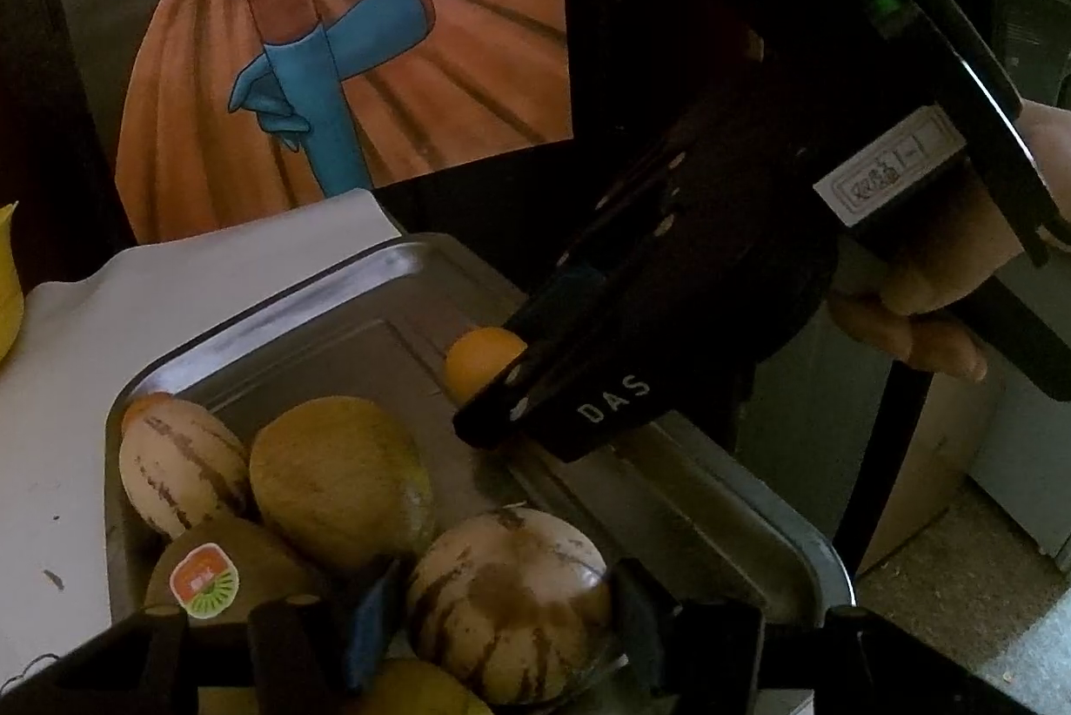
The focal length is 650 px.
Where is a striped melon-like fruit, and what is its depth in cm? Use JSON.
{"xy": [183, 463], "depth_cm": 20.2}
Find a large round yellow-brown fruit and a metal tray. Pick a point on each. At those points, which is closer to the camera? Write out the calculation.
Large round yellow-brown fruit: at (337, 475), depth: about 17.6 cm
Metal tray: at (371, 329), depth: about 31.2 cm
Depths: 17.6 < 31.2
Closer to the camera: large round yellow-brown fruit
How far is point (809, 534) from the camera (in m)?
0.169
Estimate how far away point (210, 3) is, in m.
0.556
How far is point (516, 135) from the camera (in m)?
0.810
